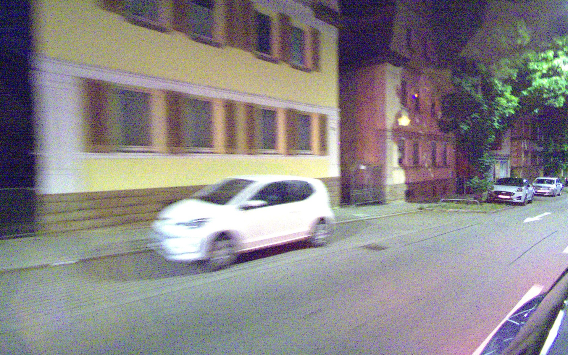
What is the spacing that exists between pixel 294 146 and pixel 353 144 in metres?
6.64

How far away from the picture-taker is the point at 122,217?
6.85m

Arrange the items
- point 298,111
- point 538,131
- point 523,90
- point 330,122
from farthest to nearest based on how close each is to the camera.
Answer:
point 538,131, point 523,90, point 330,122, point 298,111

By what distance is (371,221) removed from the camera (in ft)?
31.6

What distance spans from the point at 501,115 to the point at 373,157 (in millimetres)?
6106

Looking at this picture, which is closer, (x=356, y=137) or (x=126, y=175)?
(x=126, y=175)

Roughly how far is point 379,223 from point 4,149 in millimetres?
13779

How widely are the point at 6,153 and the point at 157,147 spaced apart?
28.3ft

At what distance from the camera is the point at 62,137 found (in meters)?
6.18

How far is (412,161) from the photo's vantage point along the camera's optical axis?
53.9 feet

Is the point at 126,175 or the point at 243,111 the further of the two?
the point at 243,111

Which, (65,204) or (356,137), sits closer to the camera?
(65,204)

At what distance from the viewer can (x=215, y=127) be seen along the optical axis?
8567 millimetres

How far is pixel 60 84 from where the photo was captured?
20.1 feet

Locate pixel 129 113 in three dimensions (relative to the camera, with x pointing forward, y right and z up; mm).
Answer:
(7381, -3791, 1465)

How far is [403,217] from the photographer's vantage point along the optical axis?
10656 millimetres

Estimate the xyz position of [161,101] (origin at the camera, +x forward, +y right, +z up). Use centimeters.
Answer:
(748, -303, 178)

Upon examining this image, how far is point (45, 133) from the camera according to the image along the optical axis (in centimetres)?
597

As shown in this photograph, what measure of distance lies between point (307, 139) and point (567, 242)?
785cm

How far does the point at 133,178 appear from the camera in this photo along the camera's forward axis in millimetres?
7048

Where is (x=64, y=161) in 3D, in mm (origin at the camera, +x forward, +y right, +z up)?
(6195, -4542, 262)

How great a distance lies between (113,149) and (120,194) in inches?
39.9

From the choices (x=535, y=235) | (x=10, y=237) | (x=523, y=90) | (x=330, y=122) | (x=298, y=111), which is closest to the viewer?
(x=10, y=237)
